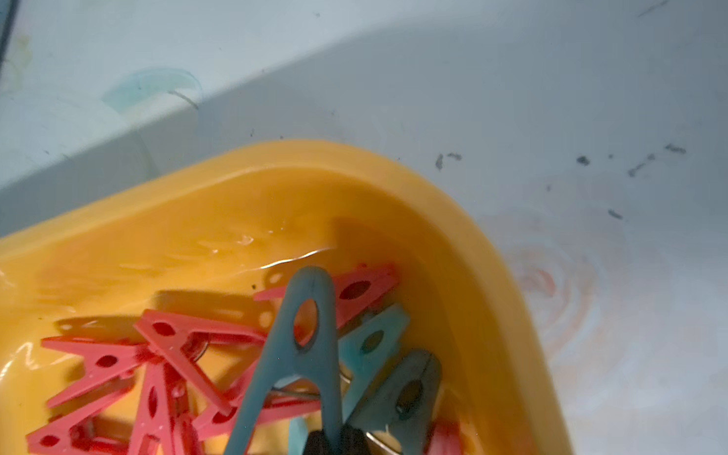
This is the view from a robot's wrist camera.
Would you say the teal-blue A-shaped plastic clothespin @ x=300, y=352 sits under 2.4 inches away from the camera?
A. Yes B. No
B
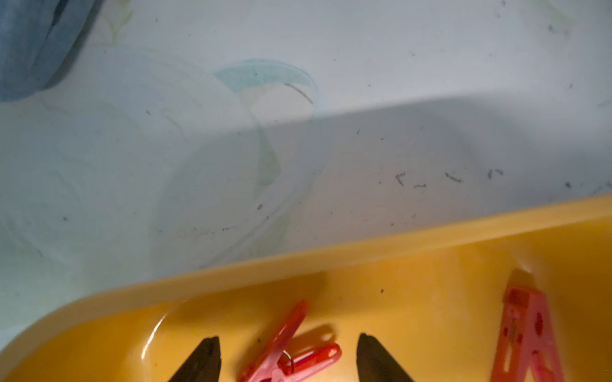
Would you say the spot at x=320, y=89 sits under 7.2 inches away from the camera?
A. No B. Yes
B
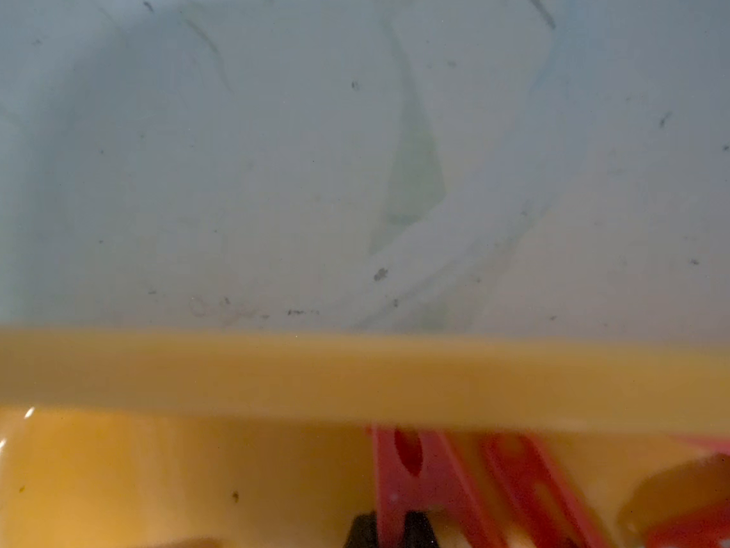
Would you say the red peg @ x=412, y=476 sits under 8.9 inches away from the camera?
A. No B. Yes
B
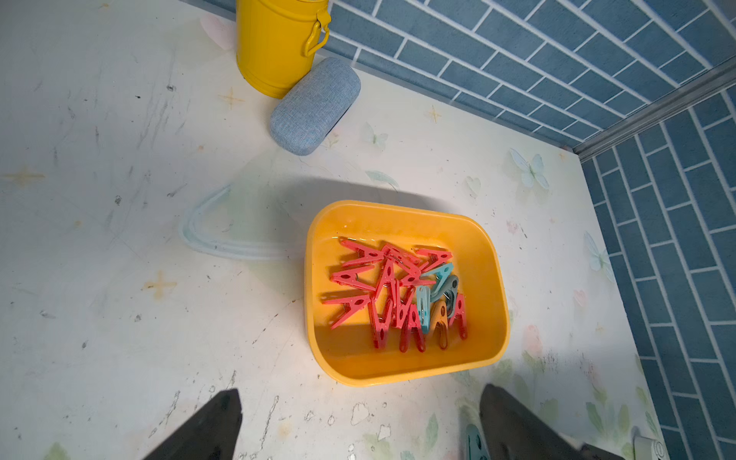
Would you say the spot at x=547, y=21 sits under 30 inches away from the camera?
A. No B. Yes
B
